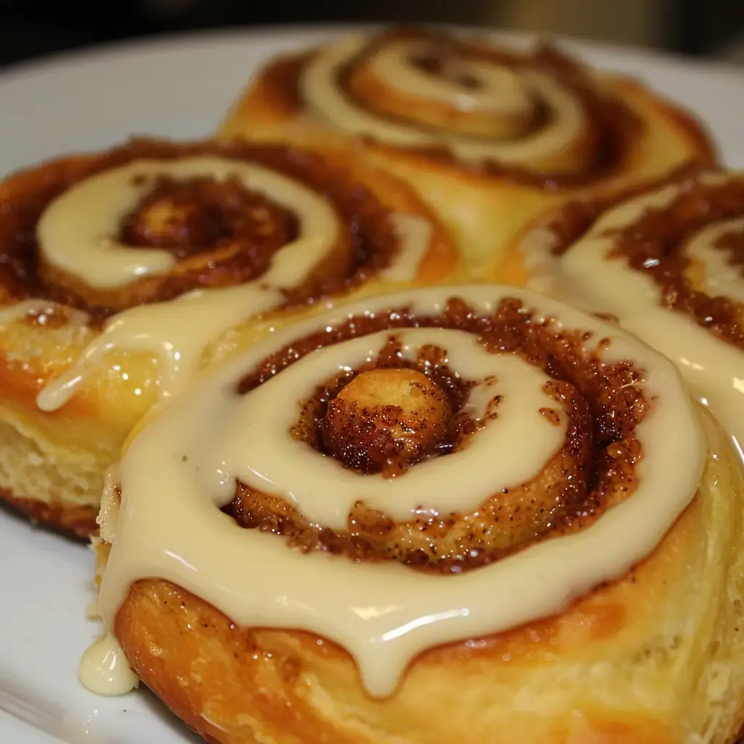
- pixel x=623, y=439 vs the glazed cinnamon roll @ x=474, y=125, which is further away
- The glazed cinnamon roll @ x=474, y=125
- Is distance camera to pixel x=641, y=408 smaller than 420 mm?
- Yes
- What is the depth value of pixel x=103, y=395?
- 213 mm
